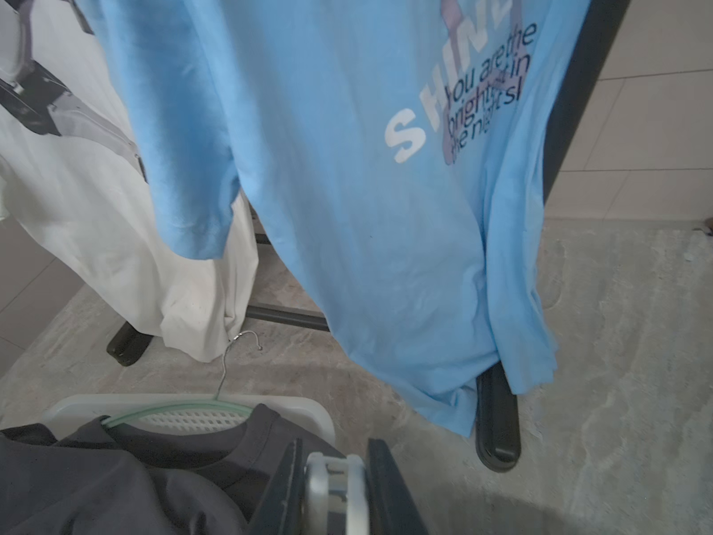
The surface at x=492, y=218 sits 0.325 m from the camera.
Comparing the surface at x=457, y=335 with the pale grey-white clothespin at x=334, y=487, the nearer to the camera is the pale grey-white clothespin at x=334, y=487.
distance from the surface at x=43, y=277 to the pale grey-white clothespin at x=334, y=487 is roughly 0.848 m
